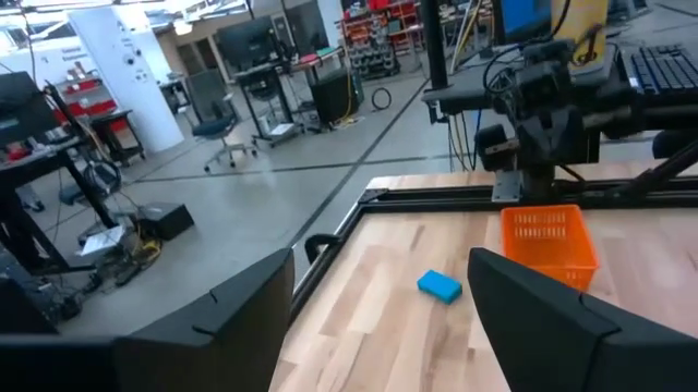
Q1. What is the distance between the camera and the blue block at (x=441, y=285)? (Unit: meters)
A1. 0.538 meters

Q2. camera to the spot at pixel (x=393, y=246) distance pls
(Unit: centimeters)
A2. 68.5 centimeters

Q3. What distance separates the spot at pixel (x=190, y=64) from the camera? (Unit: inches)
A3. 234.5 inches

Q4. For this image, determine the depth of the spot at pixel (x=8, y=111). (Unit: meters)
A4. 2.730 meters

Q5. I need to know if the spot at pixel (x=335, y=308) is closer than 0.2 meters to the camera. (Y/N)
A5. N

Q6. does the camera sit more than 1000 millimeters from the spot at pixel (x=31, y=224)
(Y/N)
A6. Y

